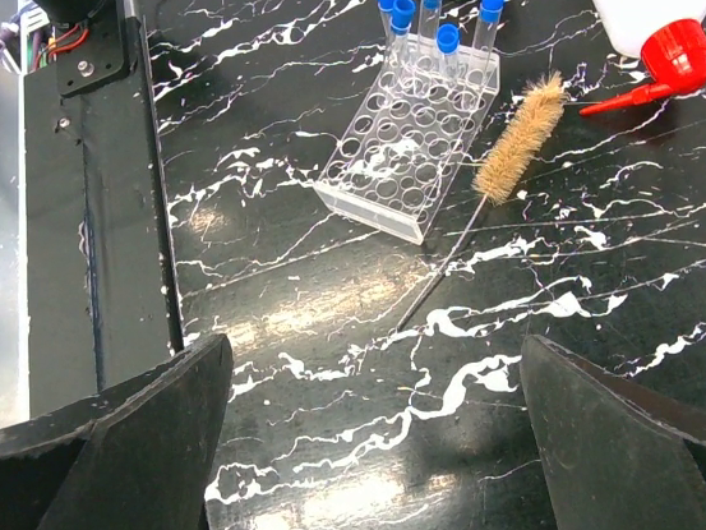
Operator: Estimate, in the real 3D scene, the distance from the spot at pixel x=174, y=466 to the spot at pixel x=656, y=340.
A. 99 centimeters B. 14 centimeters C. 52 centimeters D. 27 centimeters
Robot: D. 27 centimeters
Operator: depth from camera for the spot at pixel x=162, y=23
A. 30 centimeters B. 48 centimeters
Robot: B. 48 centimeters
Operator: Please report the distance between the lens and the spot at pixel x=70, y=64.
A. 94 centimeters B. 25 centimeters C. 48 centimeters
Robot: C. 48 centimeters
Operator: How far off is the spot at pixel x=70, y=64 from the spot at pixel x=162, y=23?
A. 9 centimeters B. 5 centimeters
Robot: A. 9 centimeters
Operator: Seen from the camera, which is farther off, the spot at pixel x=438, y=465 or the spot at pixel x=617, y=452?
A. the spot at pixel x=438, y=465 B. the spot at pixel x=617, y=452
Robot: A. the spot at pixel x=438, y=465
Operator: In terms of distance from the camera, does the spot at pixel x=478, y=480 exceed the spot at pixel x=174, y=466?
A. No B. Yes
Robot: B. Yes
